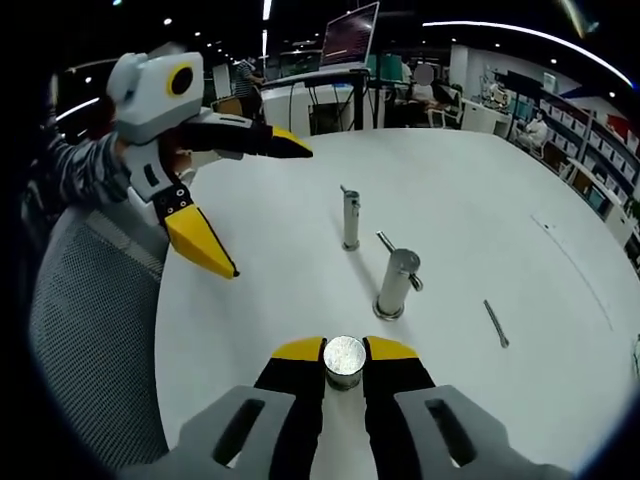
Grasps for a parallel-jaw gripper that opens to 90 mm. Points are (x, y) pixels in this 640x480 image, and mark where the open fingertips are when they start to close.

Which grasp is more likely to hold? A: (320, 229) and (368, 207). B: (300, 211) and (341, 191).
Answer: A

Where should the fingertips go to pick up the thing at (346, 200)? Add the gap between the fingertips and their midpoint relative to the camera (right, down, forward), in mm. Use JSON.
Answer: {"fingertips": [[326, 234], [371, 209]], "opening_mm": 56, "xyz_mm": [16, -22, 197]}

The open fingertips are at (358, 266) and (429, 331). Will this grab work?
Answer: Yes

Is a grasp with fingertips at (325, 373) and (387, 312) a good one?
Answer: No

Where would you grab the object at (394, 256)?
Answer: [[354, 268], [444, 312]]

